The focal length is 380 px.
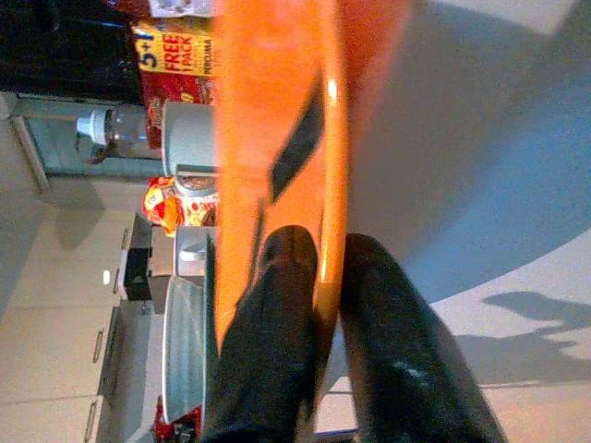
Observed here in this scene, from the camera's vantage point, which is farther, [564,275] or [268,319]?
[564,275]

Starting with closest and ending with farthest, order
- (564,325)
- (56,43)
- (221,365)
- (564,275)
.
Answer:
(221,365)
(564,275)
(564,325)
(56,43)

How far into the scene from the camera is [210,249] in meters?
0.396

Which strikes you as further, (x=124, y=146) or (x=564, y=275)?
(x=124, y=146)

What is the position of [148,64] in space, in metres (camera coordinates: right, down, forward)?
(-0.175, -0.182, 0.442)

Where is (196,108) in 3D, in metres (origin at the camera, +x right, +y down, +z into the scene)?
(-0.105, -0.115, 0.395)

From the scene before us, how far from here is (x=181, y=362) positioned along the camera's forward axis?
0.378 meters

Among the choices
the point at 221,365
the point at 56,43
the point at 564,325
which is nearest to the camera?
the point at 221,365

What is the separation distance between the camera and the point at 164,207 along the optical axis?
618mm

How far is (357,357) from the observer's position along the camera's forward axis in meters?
0.064

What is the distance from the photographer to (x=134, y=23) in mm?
415

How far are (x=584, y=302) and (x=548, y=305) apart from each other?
0.020m

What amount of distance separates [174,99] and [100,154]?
25.2 cm

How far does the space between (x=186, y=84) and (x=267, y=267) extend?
1.458ft

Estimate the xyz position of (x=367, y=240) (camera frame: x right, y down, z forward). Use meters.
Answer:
(0.016, 0.005, 0.082)

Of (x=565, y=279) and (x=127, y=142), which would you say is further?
(x=127, y=142)

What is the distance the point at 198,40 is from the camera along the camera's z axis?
16.77 inches

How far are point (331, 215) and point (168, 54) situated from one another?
0.438 metres

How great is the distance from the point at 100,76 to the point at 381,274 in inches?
28.35

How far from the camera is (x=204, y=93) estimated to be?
470 millimetres

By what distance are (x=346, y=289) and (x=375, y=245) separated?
0.042 feet

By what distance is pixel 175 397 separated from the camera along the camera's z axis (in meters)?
0.379

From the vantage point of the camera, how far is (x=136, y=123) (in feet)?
2.034
